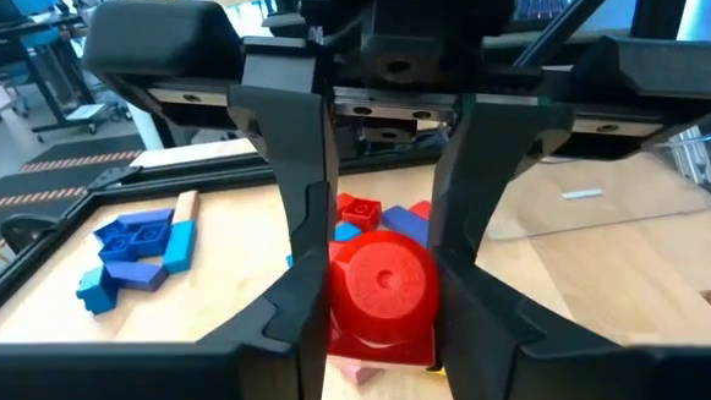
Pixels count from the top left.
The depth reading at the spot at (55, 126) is 3.299 meters.
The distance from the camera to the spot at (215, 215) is 0.486 meters.
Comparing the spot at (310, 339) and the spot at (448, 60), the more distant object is the spot at (448, 60).
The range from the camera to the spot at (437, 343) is 0.096 meters.
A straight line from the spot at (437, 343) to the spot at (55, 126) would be 4.177 meters long.
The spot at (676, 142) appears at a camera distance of 0.440 meters.
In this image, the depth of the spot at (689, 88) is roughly 0.100 meters.
